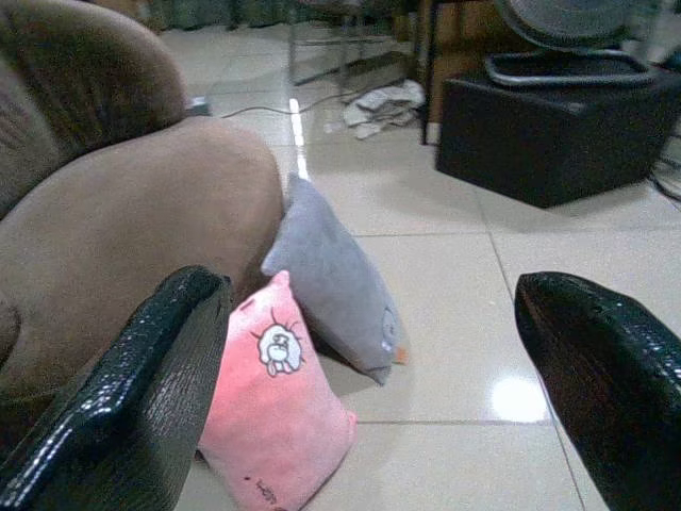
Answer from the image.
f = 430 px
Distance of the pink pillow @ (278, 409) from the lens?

591 millimetres.

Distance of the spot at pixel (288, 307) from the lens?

621 millimetres.

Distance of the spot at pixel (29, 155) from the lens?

857 millimetres.

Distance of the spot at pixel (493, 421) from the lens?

792 millimetres.

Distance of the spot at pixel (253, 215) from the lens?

711 millimetres.

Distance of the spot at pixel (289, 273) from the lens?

668 millimetres.

